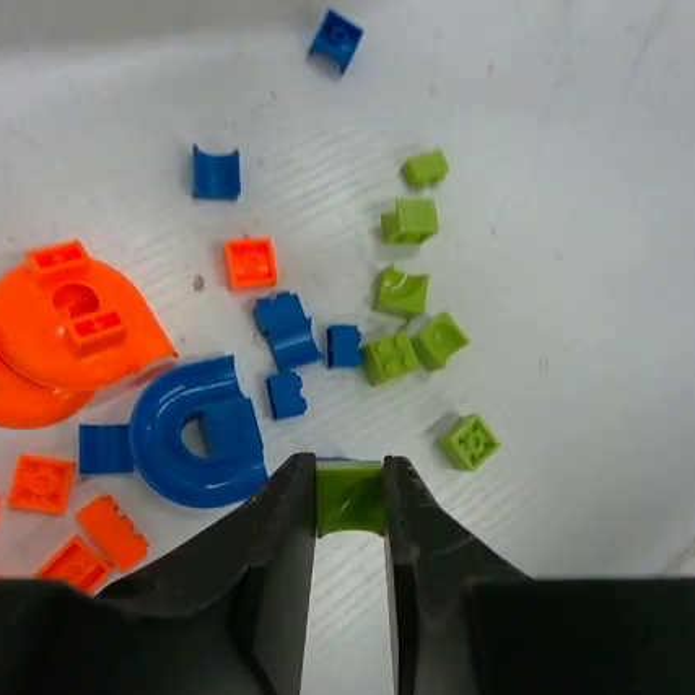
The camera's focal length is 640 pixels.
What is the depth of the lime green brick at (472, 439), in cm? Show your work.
Actual span ≈ 1.9 cm
Opposite edges: (449, 460), (487, 427)
Span in the image = √((487 − 449)² + (460 − 427)²) = 50 px
Distance from the camera = focal length × actual span / span in the image = 640 × 1.9 / 50 = 24.3 cm
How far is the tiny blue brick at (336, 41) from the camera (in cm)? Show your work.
Actual span ≈ 1.6 cm
Opposite edges: (317, 32), (355, 51)
Span in the image = √((355 − 317)² + (51 − 32)²) = 42 px
Distance from the camera = focal length × actual span / span in the image = 640 × 1.6 / 42 = 24.4 cm
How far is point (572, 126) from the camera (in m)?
0.291
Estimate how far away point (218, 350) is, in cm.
22.1
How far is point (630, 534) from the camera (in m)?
0.279
